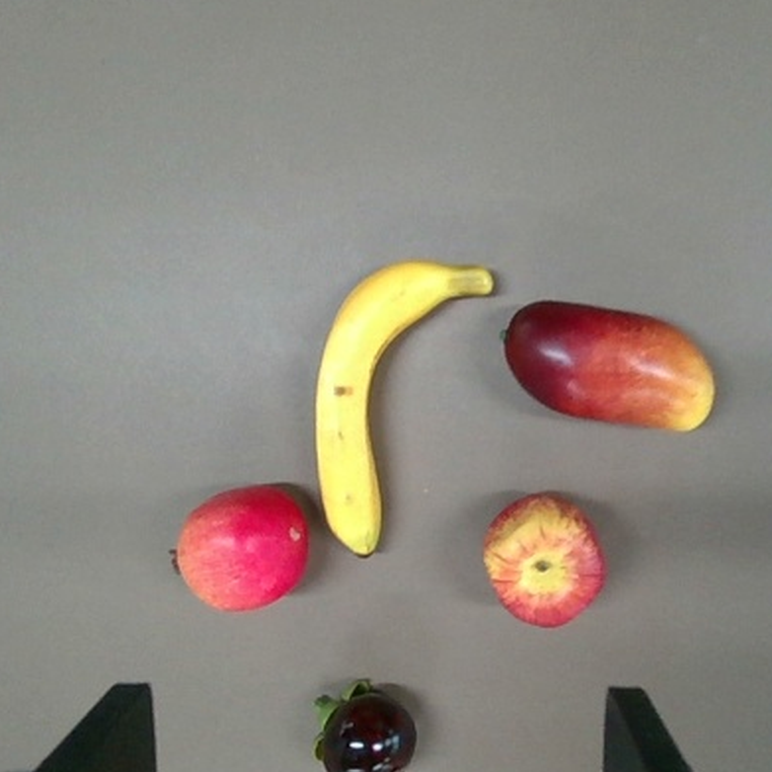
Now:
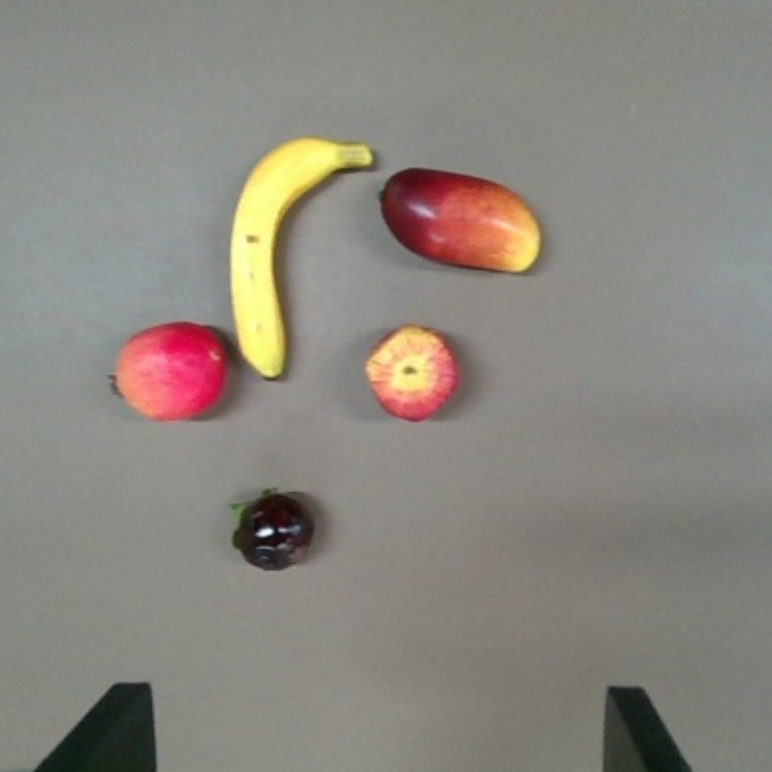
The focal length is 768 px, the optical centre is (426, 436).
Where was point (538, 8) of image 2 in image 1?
[713, 86]
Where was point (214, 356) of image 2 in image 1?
[294, 535]
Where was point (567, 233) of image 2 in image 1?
[750, 380]
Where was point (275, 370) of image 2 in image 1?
[368, 547]
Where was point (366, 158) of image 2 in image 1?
[486, 286]
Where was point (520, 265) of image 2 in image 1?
[687, 425]
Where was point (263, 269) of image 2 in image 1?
[355, 427]
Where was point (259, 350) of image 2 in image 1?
[349, 525]
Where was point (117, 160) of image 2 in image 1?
[183, 286]
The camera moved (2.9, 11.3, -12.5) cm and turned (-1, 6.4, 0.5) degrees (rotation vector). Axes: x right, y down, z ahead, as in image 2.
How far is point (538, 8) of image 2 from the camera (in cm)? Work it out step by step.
Same point in image 1: (713, 86)
Lens distortion: small
With the camera's turn undone = (713, 86) rotated by (1, -6.4, -0.5) degrees = (618, 80)
Parallax in x = 618 - 538 = 80 px
Pixels from centre = 618 - 426 = 192 px
Depth = (focal length * move right - pixels from centre * move ahead) / parallax = (768 * 2.9 - 192 * (-12.5)) / 80 = (2227.2 - (-2400)) / 80 = 4627.2 / 80 = 57.8 cm
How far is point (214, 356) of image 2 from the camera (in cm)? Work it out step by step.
Same point in image 1: (294, 535)
Lens distortion: small
With the camera's turn undone = (294, 535) rotated by (1, -6.4, -0.5) degrees = (205, 525)
Parallax in y = 525 - 356 = 169 px
Pixels from centre = 525 - 436 = 89 px
Depth = (focal length * move down - pixels from centre * move ahead) / parallax = (768 * 11.3 - 89 * (-12.5)) / 169 = (8678.4 - (-1112.5)) / 169 = 9790.9 / 169 = 57.9 cm
